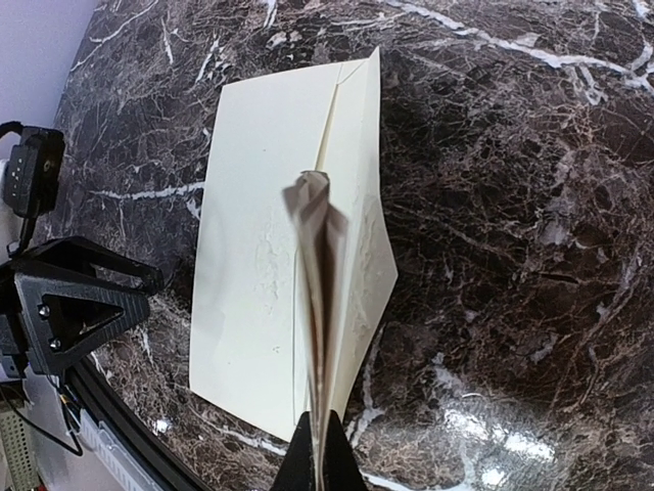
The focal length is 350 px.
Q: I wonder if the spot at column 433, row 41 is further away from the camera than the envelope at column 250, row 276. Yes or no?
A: no
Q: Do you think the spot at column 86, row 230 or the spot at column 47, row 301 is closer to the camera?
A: the spot at column 47, row 301
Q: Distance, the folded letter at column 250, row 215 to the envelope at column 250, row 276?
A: ~0.036 m
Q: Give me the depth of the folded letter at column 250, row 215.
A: ~0.205 m
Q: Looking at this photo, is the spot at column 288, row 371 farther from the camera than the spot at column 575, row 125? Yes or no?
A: yes
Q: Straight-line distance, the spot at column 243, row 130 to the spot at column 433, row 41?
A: ~0.128 m
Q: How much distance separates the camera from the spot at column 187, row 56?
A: ~0.257 m
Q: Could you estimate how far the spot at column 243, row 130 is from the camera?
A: ~0.214 m
